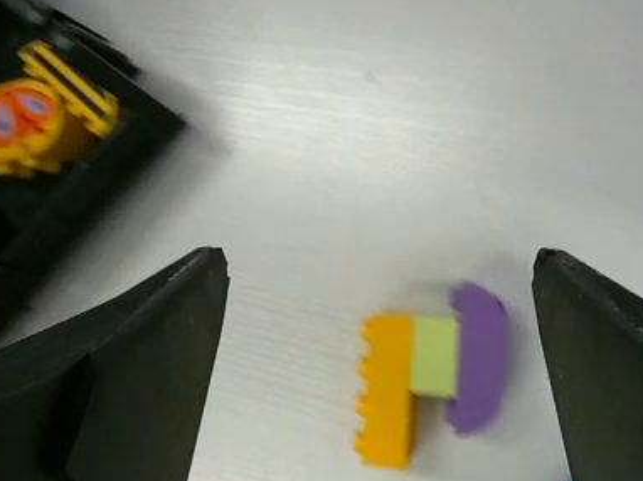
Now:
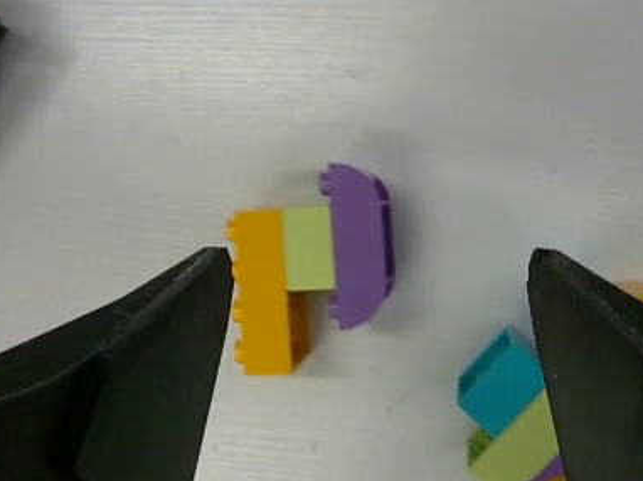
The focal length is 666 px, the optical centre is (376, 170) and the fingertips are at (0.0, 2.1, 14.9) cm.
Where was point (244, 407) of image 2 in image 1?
out of view
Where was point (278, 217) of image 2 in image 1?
[409, 324]
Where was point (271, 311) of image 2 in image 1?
[392, 408]
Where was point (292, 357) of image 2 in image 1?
[405, 453]
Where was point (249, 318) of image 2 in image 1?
[372, 412]
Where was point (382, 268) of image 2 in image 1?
[498, 383]
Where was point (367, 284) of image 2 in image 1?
[483, 396]
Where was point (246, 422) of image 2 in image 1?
out of view
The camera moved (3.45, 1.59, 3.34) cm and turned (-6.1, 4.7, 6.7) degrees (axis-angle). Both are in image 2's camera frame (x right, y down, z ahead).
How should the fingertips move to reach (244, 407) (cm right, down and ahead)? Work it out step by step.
Same point in image 1: out of view, so can't triangulate
Depth ~ 28.4 cm
Right of the camera = (x - centre x) * depth / focal length = (244 - 376) * 28.4 / 666 = -5.6 cm
Down from the camera = (y - centre y) * depth / focal length = (407 - 170) * 28.4 / 666 = 10.1 cm
From the fingertips = (right, down, depth) - fingertips = (-5.6, 10.1, 28.4) - (0.0, 2.1, 14.9) = (-5.6, 8.0, 13.5) cm
Between the fingers? no
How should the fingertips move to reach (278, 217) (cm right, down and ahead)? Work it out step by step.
Same point in image 1: (409, 324)
Lens distortion: small
Corrected for the turn = (409, 324) rotated by (6.1, -4.7, -6.7) degrees = (368, 249)
Disparity in x = 368 - 278 = 90 px
Pixels from centre = 368 - 376 = -8 px
Depth = (focal length * move right - pixels from centre * move ahead) / disparity = (666 * 3.45 - (-8) * 3.34) / 90 = (2297.7 - (-26.72)) / 90 = 2324.42 / 90 = 25.8 cm
Right of the camera = (x - centre x) * depth / focal length = (278 - 376) * 25.8 / 666 = -3.8 cm
Down from the camera = (y - centre y) * depth / focal length = (217 - 170) * 25.8 / 666 = 1.8 cm
From the fingertips = (right, down, depth) - fingertips = (-3.8, 1.8, 25.8) - (0.0, 2.1, 14.9) = (-3.8, -0.3, 10.9) cm
Between the fingers? no
